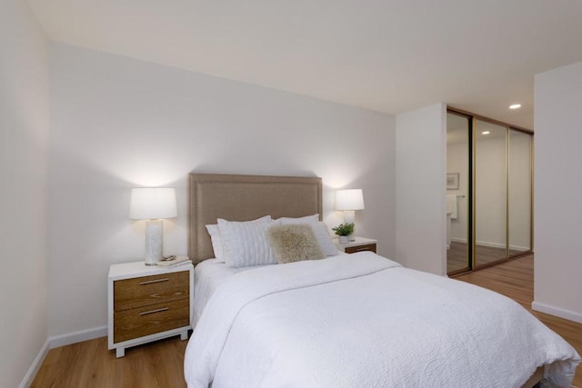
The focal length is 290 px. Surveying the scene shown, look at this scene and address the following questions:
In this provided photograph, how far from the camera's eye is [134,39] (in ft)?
7.39

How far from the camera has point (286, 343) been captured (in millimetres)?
1177

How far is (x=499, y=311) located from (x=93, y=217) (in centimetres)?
294

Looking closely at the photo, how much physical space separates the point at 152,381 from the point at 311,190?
236 centimetres

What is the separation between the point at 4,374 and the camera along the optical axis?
1.50 metres

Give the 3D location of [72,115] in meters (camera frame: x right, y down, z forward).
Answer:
(-1.78, -0.64, 2.33)

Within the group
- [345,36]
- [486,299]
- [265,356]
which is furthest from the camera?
[345,36]

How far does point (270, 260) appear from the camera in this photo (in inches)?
97.8

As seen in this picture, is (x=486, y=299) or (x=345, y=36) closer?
(x=486, y=299)

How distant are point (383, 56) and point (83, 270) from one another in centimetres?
316

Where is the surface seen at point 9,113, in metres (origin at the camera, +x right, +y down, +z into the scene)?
(-1.58, -0.45, 1.60)

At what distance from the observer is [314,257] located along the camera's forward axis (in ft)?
8.12

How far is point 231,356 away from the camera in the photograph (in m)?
1.40

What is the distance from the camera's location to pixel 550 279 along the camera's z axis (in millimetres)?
2914

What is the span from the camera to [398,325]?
128 centimetres

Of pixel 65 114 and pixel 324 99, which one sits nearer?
pixel 65 114

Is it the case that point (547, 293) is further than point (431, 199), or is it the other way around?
point (431, 199)

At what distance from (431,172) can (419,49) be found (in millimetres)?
1905

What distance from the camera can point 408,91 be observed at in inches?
132

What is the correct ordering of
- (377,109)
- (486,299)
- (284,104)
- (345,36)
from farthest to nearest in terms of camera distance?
(377,109)
(284,104)
(345,36)
(486,299)

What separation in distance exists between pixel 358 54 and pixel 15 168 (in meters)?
2.60

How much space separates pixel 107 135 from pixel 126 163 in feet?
0.88

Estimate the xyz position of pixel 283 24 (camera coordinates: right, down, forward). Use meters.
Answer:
(-0.06, -1.22, 2.06)
